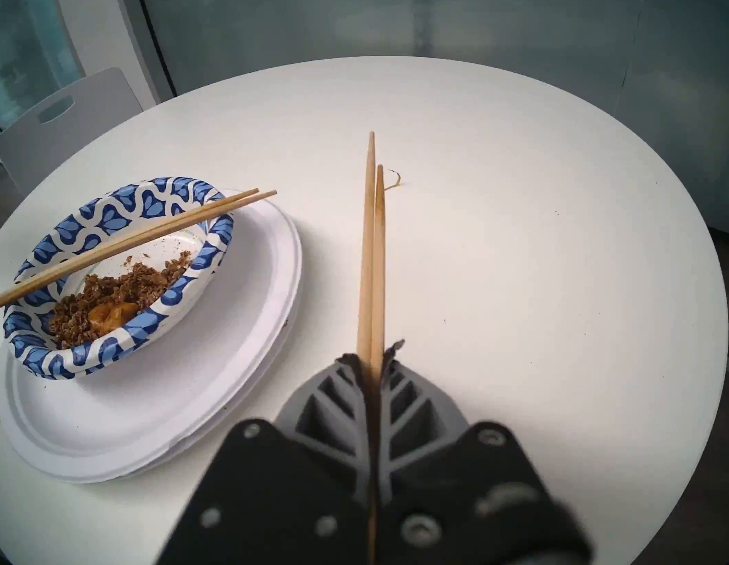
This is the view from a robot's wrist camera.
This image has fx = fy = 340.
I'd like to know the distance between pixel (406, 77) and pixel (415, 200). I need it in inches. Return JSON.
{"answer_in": 14}
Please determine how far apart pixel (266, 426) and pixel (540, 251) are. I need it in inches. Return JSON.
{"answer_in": 10}
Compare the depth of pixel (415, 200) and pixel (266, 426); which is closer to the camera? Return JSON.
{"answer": "pixel (266, 426)"}
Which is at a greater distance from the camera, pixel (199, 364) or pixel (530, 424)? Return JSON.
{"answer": "pixel (199, 364)"}
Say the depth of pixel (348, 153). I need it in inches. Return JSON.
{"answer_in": 15}
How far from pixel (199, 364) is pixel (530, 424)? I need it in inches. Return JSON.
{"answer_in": 8}
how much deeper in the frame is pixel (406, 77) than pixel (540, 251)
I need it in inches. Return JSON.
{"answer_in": 12}
